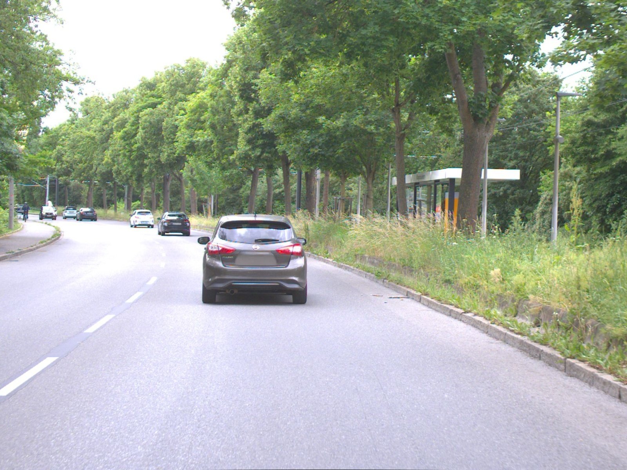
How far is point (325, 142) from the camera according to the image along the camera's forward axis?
4586 cm

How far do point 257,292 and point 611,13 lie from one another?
1013 cm

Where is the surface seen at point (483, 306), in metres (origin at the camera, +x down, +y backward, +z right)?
(1.00, -19.09, 2.41)

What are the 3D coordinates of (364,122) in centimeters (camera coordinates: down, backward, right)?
(-370, -4427, 167)

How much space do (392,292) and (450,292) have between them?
4.52m

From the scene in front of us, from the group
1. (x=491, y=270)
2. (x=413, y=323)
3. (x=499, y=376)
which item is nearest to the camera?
(x=499, y=376)

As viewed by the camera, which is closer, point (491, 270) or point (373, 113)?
point (491, 270)

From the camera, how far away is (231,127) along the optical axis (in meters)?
76.3

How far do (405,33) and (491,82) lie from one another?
3087 mm

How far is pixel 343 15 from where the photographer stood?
27.9m

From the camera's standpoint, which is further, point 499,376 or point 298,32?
point 298,32

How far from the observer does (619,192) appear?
64494mm

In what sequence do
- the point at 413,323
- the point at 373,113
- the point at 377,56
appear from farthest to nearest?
1. the point at 373,113
2. the point at 377,56
3. the point at 413,323

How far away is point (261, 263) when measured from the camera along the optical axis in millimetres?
21629

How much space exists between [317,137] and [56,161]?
25.9 meters

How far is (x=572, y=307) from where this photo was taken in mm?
15687

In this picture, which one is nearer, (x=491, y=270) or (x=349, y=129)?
(x=491, y=270)

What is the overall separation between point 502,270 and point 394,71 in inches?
523

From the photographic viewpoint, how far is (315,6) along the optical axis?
89.0 feet

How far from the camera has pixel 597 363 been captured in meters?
12.2

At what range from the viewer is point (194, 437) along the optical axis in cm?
929

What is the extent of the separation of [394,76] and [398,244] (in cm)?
462

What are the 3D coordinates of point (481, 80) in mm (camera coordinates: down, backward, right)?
(-3770, -32890, 4117)
